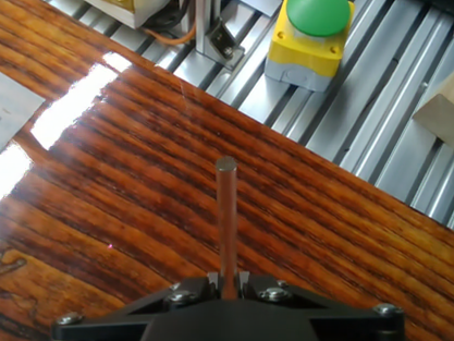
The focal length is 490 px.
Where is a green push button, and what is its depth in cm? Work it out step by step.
Pixel: (317, 3)
Edges: (286, 9), (348, 9)
Span in pixels = 348 - 286 = 62 px
Real span ~ 5.8 cm
Distance = focal length * real span / span in pixels = 490 * 5.8 / 62 = 45.8 cm
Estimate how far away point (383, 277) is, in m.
0.457
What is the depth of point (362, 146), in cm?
50.6
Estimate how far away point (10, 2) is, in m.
0.532
